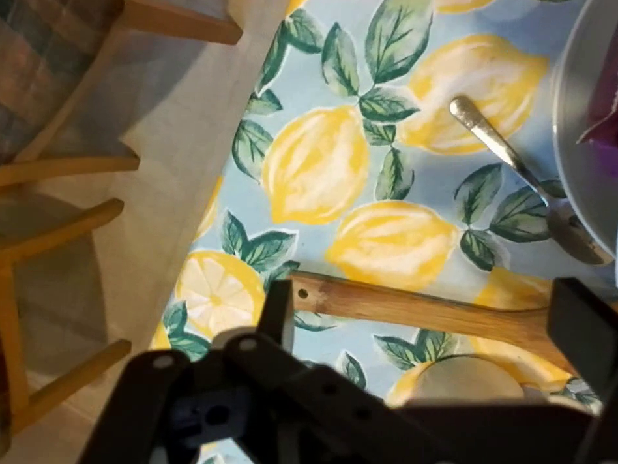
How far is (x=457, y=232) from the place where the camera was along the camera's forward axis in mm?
301

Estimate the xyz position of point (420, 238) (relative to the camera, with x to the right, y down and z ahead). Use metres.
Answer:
(0.073, 0.004, 0.310)

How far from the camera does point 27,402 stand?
107.5cm

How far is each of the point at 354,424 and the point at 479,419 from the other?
0.086ft

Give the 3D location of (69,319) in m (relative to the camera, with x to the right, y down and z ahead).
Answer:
(-0.705, 0.258, 1.451)

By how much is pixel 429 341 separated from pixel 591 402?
4.37 inches

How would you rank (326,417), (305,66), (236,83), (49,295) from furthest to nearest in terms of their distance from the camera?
1. (49,295)
2. (236,83)
3. (305,66)
4. (326,417)

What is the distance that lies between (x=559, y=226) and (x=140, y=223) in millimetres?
1191

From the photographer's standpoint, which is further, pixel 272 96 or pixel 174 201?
pixel 174 201

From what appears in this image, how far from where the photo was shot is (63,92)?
29.53 inches

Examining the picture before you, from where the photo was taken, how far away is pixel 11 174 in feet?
2.88

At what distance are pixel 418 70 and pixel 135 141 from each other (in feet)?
3.57

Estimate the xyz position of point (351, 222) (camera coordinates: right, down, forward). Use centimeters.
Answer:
(3.0, -0.7, 32.8)

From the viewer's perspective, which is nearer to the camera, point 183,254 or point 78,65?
point 78,65

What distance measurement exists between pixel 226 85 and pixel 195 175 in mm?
236

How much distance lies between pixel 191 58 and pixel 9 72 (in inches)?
18.48

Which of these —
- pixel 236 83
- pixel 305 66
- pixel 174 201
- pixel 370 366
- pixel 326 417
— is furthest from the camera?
pixel 174 201

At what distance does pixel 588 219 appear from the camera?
0.25 m

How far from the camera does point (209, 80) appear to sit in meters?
1.14

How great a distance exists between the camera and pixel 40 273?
1.44m

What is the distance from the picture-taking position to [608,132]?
19.0 centimetres

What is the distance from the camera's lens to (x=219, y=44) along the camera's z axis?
111.4cm

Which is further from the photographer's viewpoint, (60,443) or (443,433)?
(60,443)
